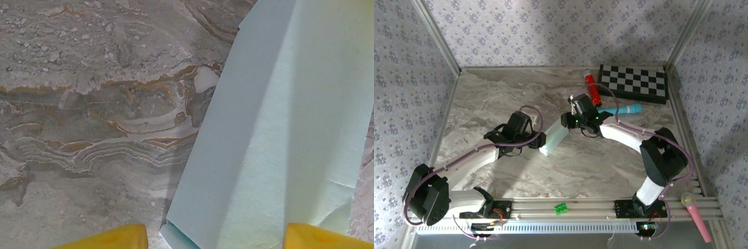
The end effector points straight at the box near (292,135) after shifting 1.0 in right and 1.0 in up.
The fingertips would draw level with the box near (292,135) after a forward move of 0.9 in.
